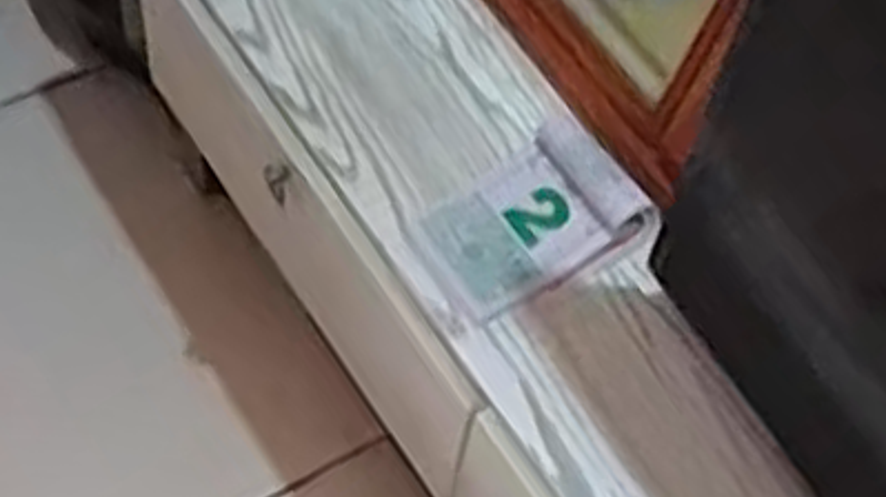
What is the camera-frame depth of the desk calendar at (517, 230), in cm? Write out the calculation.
Opposite edges: (442, 293), (616, 161)
Real size across the line of sight: about 18.3 cm
Size in the image = sqrt((616 - 442)^2 + (293 - 161)^2) = 218 px
Focal length: about 1390 px
Distance = focal length * real size / size in the image = 1390 * 18.3 / 218 = 116.7 cm
